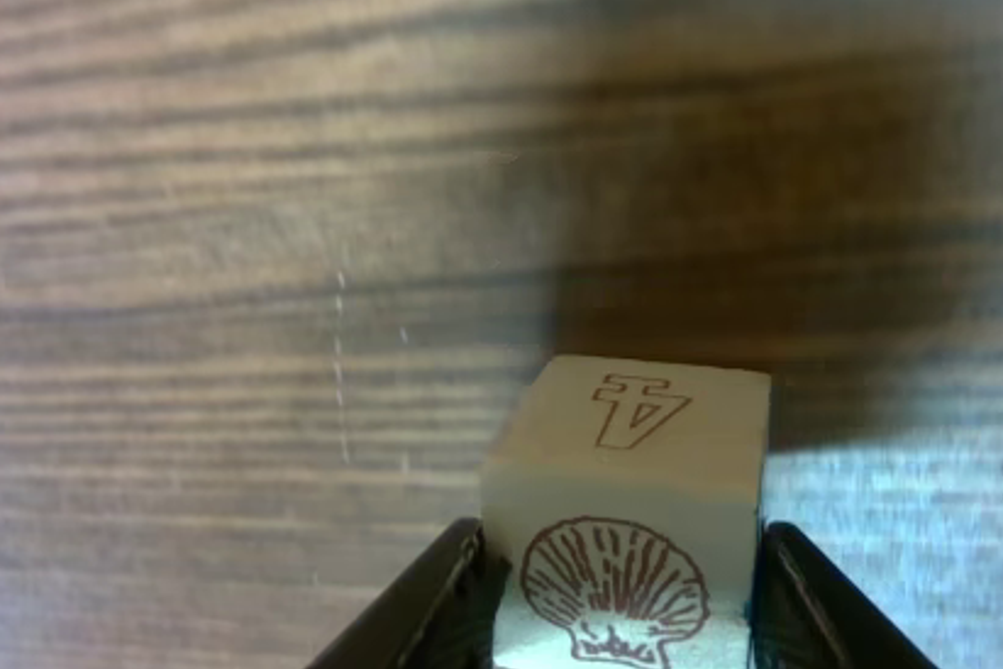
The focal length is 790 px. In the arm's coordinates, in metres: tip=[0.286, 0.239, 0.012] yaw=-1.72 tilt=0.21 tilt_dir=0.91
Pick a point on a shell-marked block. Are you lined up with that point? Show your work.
Shell-marked block: at (625, 460)
Where the gripper would land: (620, 565)
Error right in the image ≈ 0.002 m
Error up in the image ≈ 0.016 m
Image right, in the arm's axes = (cos(yaw), sin(yaw)) = (cos(-1.72), sin(-1.72)) = (-0.149, -0.989)
Image up, in the arm's axes = (-sin(yaw), cos(yaw)) = (0.989, -0.149)
Move = error right × image right + error up × image up = 0.002 × (-0.149, -0.989) + 0.016 × (0.989, -0.149) = (0.016, -0.004) m
Target = tip + move = (0.286, 0.239) + (0.016, -0.004) = (0.302, 0.235) m
Length of the move = √(0.016² + (-0.004)²) = 0.016 m
Lined up (within 0.02 m)? 0.016 < 0.02, so yes
